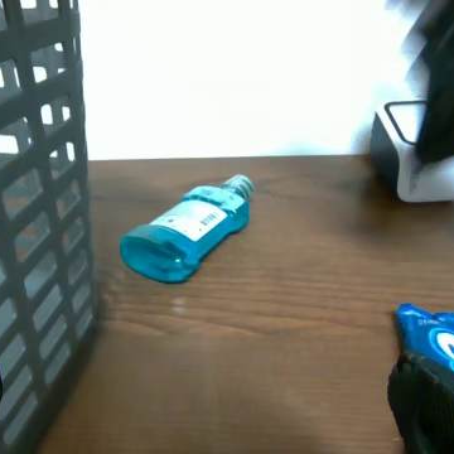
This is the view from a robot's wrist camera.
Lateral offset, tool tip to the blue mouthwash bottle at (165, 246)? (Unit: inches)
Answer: 0.9 in to the left
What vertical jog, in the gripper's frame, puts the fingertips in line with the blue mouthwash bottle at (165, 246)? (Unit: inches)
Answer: 4.0 in down
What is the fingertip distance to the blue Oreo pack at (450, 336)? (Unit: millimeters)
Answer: 253 mm
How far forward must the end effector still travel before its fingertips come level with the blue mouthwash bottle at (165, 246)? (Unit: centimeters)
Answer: 24.7 cm
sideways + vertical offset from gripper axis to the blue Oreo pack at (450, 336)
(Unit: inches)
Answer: 6.9 in to the right, then 4.5 in down
